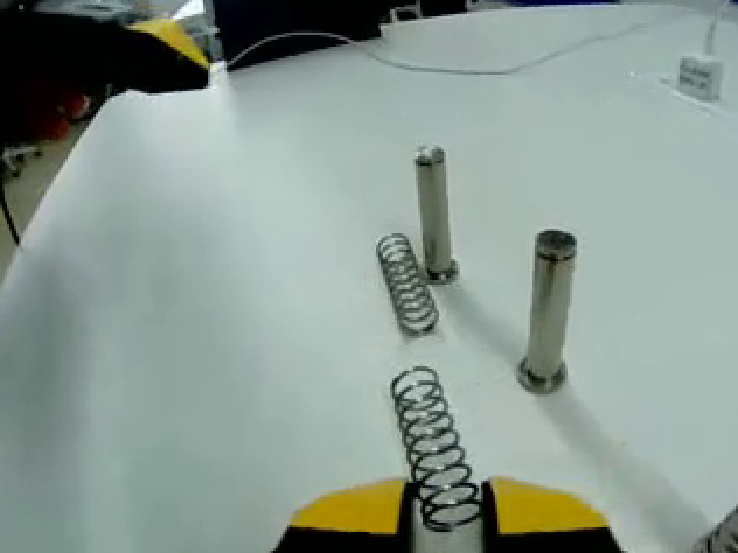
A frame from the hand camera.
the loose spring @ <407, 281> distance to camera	208 mm
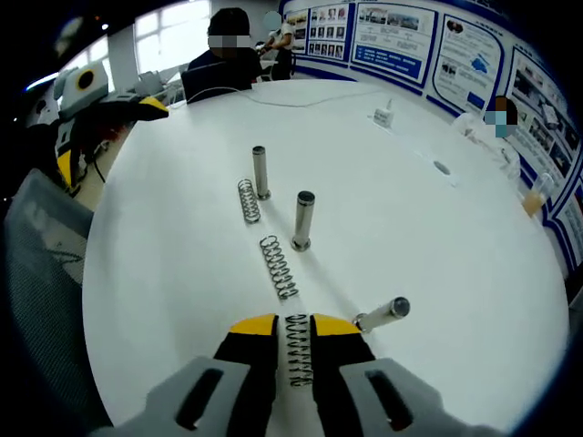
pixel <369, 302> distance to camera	136 mm
